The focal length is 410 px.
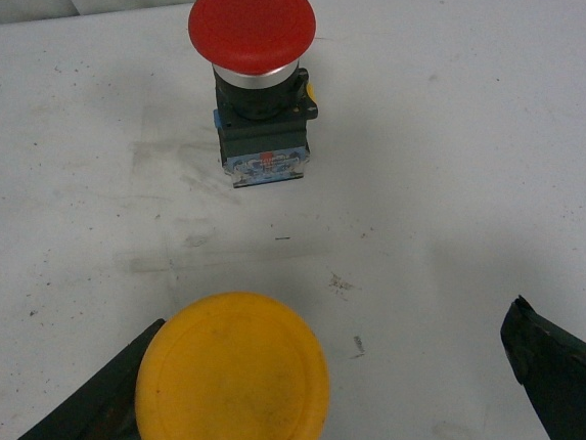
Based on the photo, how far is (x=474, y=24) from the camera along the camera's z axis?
23.1 centimetres

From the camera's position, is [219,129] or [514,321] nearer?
[514,321]

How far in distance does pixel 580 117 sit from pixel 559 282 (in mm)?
92

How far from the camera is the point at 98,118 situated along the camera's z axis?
199 millimetres

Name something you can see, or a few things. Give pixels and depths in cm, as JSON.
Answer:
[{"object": "yellow button", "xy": [232, 381], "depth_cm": 7.4}, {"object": "red-capped button", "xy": [253, 25], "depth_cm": 12.2}]

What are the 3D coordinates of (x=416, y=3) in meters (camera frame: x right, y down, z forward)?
(0.071, -0.125, 0.237)

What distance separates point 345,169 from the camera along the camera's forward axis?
19.0cm

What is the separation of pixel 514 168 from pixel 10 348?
22.9 cm

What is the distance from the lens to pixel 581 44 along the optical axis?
0.226m

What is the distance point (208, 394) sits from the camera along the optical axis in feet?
0.238

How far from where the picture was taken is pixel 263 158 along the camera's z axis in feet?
0.540

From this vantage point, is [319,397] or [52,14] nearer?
[319,397]

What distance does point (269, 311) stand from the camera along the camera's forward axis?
8.0 centimetres

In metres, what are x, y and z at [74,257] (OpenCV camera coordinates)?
(-0.092, 0.016, 0.169)

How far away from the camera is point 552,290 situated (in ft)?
0.550

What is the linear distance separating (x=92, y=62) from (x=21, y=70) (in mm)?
37

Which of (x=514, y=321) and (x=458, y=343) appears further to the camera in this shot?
(x=458, y=343)

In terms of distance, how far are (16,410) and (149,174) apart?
106 mm
